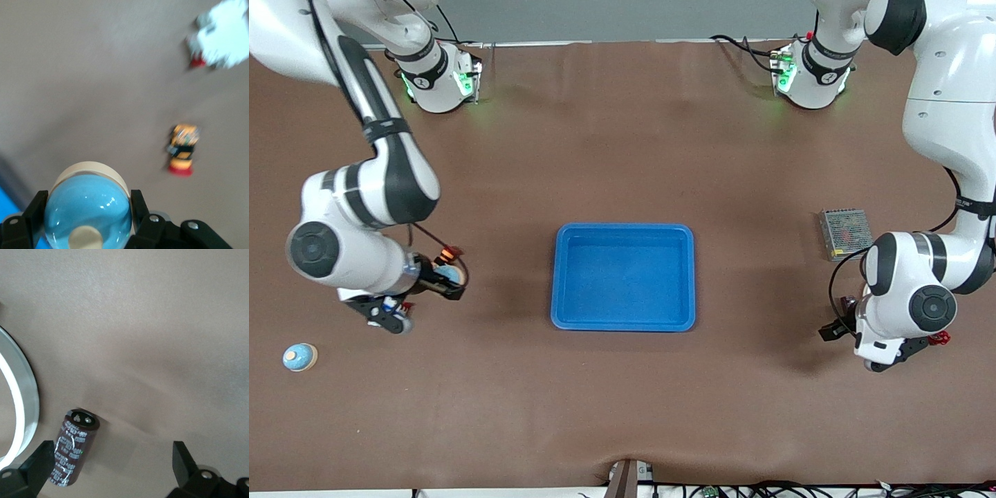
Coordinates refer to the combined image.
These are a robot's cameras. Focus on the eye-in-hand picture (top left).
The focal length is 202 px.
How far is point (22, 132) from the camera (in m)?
0.319
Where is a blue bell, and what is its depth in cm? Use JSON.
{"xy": [88, 207], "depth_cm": 11.9}
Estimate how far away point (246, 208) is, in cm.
37.6
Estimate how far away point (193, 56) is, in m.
0.289
